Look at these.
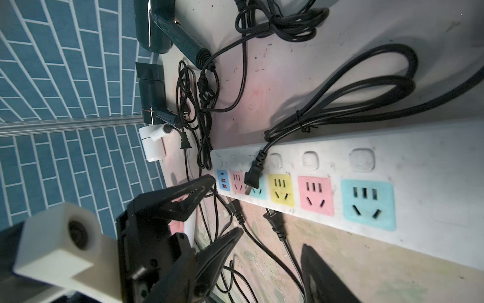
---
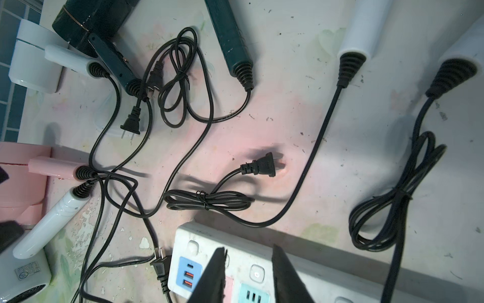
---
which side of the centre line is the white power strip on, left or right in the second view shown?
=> right
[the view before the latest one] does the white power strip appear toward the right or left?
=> right
